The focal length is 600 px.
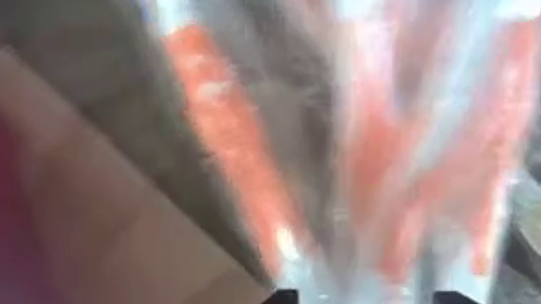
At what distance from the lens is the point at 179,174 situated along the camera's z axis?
17.8 cm

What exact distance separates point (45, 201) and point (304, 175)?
10.8cm

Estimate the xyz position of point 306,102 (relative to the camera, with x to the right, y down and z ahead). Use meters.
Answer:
(0.007, -0.009, 0.114)

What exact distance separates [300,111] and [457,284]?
0.046 m

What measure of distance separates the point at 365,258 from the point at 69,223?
112 millimetres

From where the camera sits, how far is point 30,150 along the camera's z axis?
183mm

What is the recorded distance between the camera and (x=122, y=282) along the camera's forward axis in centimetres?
19.7

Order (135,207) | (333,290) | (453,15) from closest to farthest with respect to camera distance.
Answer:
(453,15)
(333,290)
(135,207)

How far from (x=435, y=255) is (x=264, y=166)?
3.7 cm

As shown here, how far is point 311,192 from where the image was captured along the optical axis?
0.116 m

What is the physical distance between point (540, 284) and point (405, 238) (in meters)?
0.077

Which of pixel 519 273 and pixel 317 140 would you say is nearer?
pixel 317 140

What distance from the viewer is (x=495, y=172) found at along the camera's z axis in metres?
0.105

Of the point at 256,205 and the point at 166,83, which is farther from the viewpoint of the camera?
the point at 166,83

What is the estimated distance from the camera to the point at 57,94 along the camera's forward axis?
17.5 centimetres

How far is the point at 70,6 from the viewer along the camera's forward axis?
16.5 centimetres

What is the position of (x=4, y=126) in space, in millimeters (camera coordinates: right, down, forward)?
(-78, -7, 181)

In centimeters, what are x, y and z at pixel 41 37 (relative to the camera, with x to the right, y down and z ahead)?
(-6.2, -3.0, 16.9)

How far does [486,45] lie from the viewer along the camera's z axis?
0.100 m

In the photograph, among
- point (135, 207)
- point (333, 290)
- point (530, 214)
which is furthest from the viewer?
point (135, 207)

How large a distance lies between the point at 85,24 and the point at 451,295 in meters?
0.120

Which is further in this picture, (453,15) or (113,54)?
(113,54)

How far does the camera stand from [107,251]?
0.635 ft
